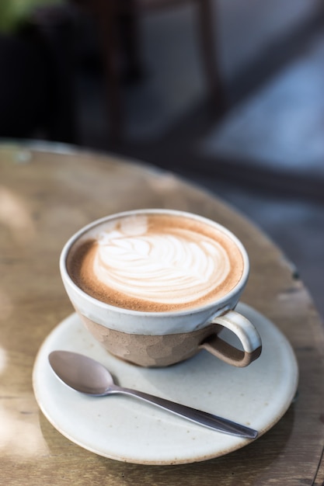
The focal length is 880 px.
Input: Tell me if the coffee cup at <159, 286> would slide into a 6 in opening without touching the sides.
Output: Yes.
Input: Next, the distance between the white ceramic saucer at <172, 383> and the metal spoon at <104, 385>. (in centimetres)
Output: 4.0 cm.
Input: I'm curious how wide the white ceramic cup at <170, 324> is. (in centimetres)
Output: 11.0 cm.
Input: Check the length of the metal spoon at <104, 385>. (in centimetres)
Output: 12.7 cm.
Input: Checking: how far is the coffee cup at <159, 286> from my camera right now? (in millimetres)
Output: 508 mm.
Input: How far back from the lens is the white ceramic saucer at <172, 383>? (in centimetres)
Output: 51.2 cm.
